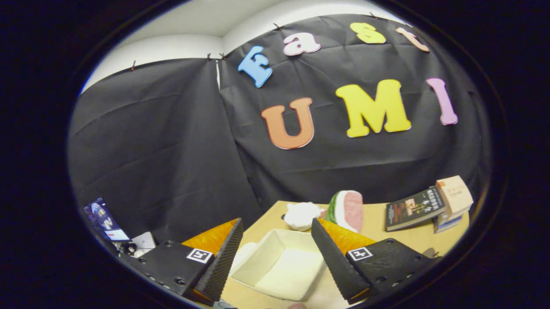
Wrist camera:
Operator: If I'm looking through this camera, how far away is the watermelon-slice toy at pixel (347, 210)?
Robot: 430 mm
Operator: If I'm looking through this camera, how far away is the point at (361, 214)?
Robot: 411 mm
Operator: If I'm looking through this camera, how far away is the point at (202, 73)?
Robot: 907 mm
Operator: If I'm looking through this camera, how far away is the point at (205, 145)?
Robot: 922 mm
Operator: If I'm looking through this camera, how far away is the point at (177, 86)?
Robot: 769 mm
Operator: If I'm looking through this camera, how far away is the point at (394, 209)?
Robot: 394 mm
